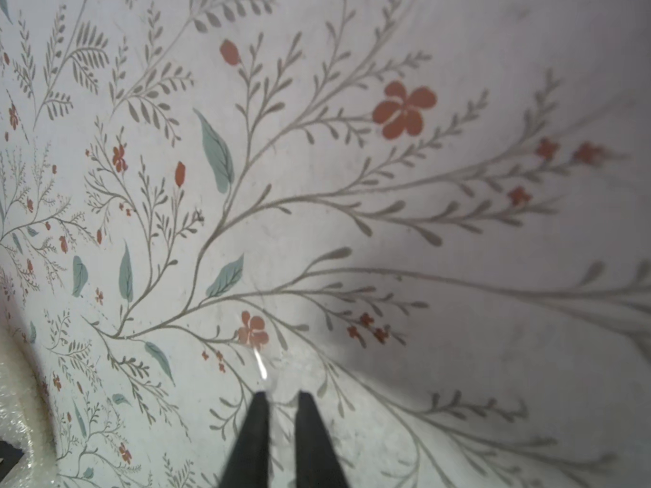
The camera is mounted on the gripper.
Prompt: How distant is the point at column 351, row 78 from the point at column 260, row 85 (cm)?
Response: 3.3 centimetres

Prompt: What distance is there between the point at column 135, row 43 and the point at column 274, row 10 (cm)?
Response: 7.6 centimetres

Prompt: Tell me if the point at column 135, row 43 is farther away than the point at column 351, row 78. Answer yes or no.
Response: Yes

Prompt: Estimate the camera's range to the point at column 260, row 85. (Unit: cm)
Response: 10.3 centimetres

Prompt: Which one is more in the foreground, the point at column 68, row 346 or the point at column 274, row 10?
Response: The point at column 274, row 10

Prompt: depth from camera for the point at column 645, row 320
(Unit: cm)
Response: 7.4 centimetres

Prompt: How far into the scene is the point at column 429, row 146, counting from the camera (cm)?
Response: 8.5 centimetres

